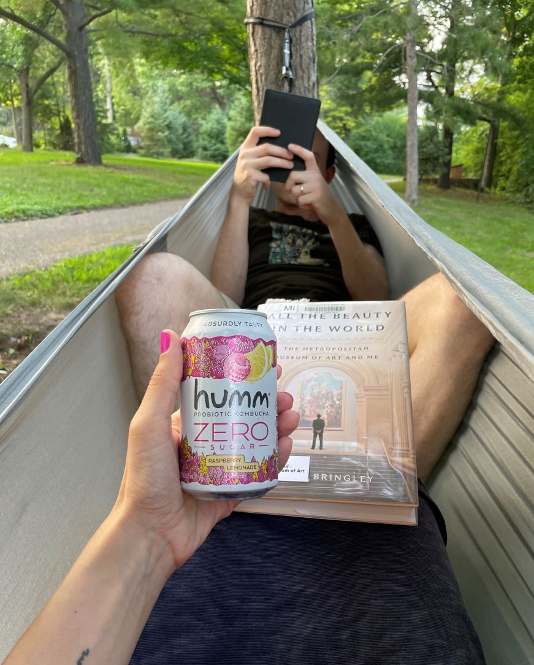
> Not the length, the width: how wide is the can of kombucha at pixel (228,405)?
6.6 cm
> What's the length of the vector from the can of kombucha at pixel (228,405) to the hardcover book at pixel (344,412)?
18.2 cm
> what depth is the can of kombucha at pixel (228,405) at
55.3 cm
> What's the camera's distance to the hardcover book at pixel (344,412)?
70.7 cm
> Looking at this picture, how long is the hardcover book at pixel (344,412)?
18.7 cm
